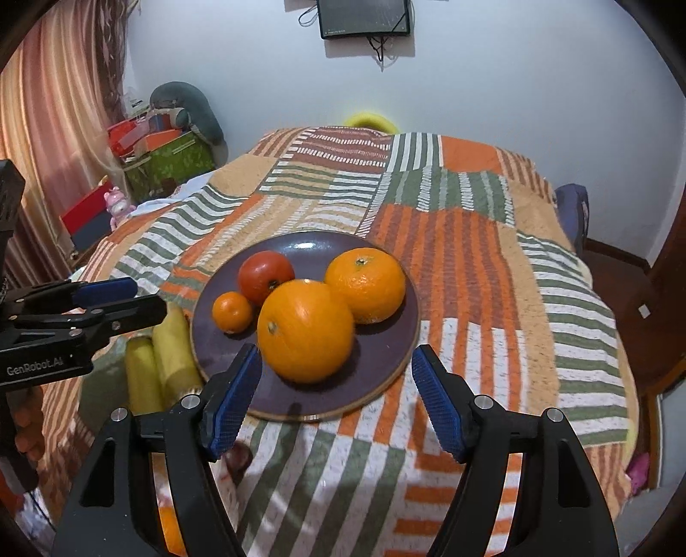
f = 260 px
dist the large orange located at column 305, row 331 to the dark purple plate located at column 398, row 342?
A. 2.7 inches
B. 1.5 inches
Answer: A.
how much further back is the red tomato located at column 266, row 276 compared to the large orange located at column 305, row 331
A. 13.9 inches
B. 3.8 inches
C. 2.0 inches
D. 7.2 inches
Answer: C.
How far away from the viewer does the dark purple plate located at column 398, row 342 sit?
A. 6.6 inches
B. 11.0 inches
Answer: A.
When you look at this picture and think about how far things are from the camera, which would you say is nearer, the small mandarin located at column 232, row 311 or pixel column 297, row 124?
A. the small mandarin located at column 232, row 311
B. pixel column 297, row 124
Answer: A.
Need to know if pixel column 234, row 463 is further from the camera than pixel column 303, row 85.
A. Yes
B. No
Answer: B.
